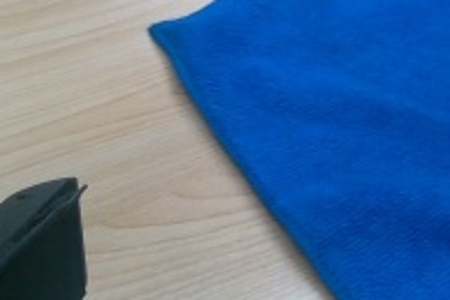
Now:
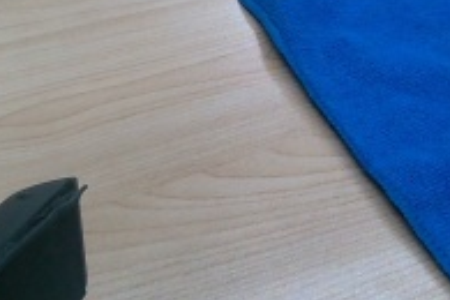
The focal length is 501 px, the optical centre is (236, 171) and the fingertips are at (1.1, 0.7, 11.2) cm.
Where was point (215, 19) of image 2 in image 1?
[124, 55]
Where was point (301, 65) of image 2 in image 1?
[207, 100]
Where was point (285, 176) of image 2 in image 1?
[187, 221]
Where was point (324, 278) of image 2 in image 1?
out of view
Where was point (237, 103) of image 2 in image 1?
[141, 145]
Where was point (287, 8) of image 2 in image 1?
[193, 40]
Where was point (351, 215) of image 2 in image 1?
[254, 259]
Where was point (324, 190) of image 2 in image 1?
[226, 234]
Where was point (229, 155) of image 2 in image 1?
[130, 203]
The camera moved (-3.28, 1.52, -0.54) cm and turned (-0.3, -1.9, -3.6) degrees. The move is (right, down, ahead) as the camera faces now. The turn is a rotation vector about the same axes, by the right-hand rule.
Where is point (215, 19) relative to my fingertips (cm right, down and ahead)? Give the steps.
Match in image 1: (124, 55)
Lens distortion: small
With the camera's turn undone = (124, 55) rotated by (0.3, 1.9, 3.6) degrees = (149, 47)
Parallax in x = 149 - 215 = -66 px
Pixels from centre = 149 - 236 = -87 px
Depth = (focal length × move right - pixels from centre × move ahead) / parallax = (501 × (-3.28) - (-87) × (-0.54)) / (-66) = (-1643.28 - 46.98) / (-66) = -1690.26 / (-66) = 25.6 cm
Right of the camera = (x - centre x) × depth / focal length = (215 - 236) × 25.6 / 501 = -1.1 cm
Down from the camera = (y - centre y) × depth / focal length = (19 - 171) × 25.6 / 501 = -7.8 cm
From the fingertips = (right, down, depth) - fingertips = (-1.1, -7.8, 25.6) - (1.1, 0.7, 11.2) = (-2.2, -8.5, 14.4) cm
Is that point where the fingertips would close? no
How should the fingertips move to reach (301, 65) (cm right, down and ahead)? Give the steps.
Match in image 1: (207, 100)
Lens distortion: small
With the camera's turn undone = (207, 100) rotated by (0.3, 1.9, 3.6) degrees = (228, 96)
Parallax in x = 228 - 301 = -73 px
Pixels from centre = 228 - 236 = -8 px
Depth = (focal length × move right - pixels from centre × move ahead) / parallax = (501 × (-3.28) - (-8) × (-0.54)) / (-73) = (-1643.28 - 4.32) / (-73) = -1647.6 / (-73) = 22.6 cm
Right of the camera = (x - centre x) × depth / focal length = (301 - 236) × 22.6 / 501 = 2.9 cm
Down from the camera = (y - centre y) × depth / focal length = (65 - 171) × 22.6 / 501 = -4.8 cm
From the fingertips = (right, down, depth) - fingertips = (2.9, -4.8, 22.6) - (1.1, 0.7, 11.2) = (1.8, -5.5, 11.4) cm
Is that point where the fingertips would close? no
